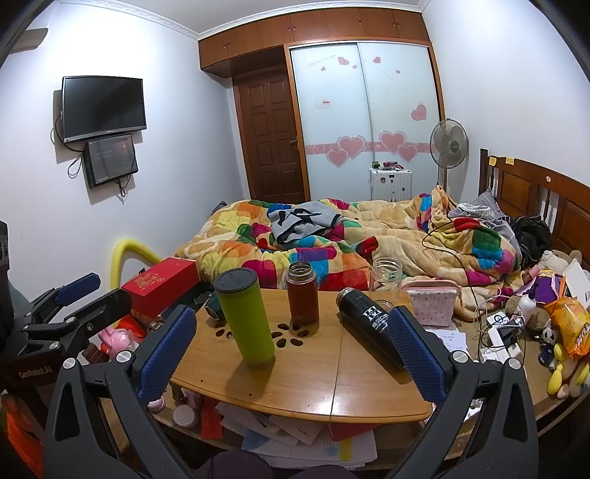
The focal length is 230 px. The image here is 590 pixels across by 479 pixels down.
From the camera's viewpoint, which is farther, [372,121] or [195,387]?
[372,121]

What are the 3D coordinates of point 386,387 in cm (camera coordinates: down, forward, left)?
(23.1, 29.1, -15.6)

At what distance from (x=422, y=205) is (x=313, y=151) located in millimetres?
1512

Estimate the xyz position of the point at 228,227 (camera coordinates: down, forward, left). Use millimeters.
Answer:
(-97, 1236, 341)

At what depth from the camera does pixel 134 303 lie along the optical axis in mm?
630

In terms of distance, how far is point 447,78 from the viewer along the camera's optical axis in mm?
1342

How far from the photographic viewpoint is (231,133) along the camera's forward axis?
280.9cm

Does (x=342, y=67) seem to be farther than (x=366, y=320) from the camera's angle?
Yes

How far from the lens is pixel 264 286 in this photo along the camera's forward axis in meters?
0.776

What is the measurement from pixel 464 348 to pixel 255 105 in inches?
127.08

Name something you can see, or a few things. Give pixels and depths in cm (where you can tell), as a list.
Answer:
- pink pouch (431, 302): 55.7 cm
- clear glass jar (385, 280)
- red box (162, 286): 66.0 cm
- table (306, 383): 32.6 cm
- black bottle (369, 324): 36.9 cm
- small red-brown bottle (302, 293): 42.7 cm

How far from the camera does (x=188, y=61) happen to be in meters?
1.672

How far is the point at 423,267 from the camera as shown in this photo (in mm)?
713

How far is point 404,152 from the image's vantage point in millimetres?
1984

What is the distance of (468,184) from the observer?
1505mm

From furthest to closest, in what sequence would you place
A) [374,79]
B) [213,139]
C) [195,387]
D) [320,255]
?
[213,139], [374,79], [320,255], [195,387]

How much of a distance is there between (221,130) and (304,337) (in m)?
2.822

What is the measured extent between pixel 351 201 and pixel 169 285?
6.829 feet
